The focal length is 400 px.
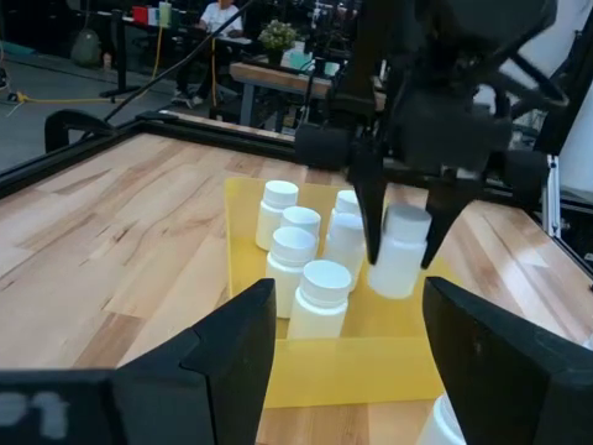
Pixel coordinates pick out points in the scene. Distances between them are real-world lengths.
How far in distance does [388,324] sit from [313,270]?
0.391 feet

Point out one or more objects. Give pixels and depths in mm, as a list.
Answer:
- held bottle (399, 252): 308 mm

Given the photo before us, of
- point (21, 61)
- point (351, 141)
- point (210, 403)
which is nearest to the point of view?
point (210, 403)

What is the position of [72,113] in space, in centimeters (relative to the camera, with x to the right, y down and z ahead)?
(-34.8, -17.0, 63.9)

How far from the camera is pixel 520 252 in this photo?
0.553 meters

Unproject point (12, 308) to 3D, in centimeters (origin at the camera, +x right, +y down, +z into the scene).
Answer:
(-21.0, 6.4, 30.6)

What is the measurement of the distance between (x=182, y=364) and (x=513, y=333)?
0.057m

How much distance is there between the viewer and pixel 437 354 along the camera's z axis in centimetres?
9.3

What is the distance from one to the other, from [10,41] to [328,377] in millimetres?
5128

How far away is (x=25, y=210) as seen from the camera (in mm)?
433

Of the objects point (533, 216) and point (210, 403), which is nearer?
point (210, 403)

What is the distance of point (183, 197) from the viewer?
0.528m

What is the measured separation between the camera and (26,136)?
2.726 metres

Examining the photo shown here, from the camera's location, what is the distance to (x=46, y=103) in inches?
133.62

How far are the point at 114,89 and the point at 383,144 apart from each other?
14.348ft

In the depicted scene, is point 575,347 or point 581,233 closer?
point 575,347

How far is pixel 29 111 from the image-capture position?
3.210m

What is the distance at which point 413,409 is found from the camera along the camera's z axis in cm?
27.7
